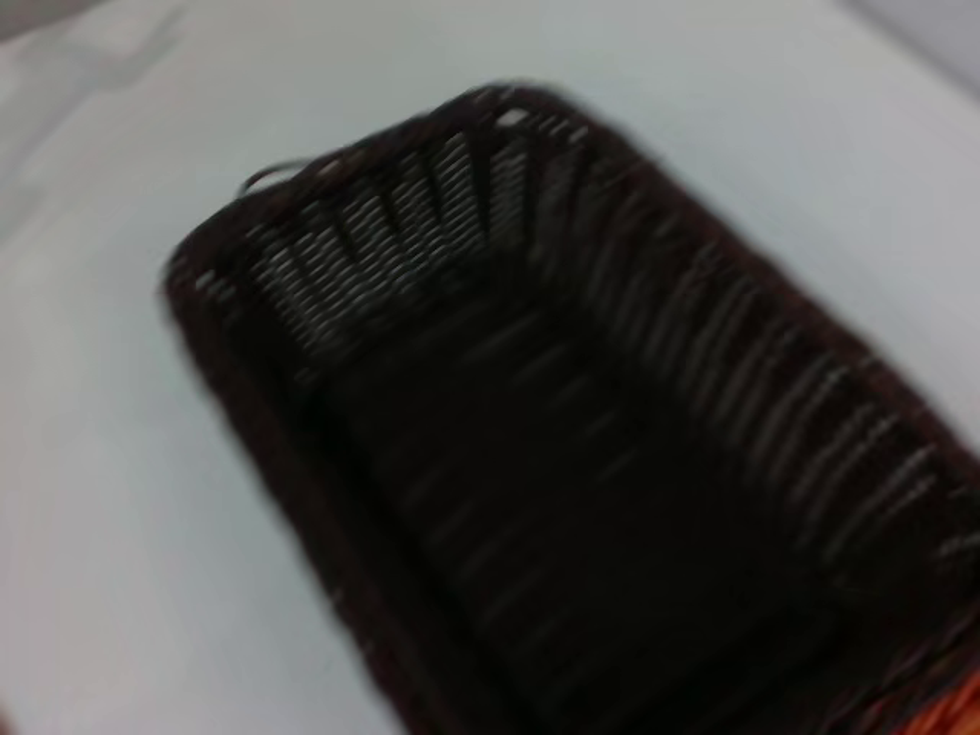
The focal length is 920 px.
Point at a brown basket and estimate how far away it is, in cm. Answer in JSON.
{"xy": [582, 476], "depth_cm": 39.9}
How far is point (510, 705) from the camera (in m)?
0.352
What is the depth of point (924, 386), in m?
0.413
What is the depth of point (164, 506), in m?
0.412
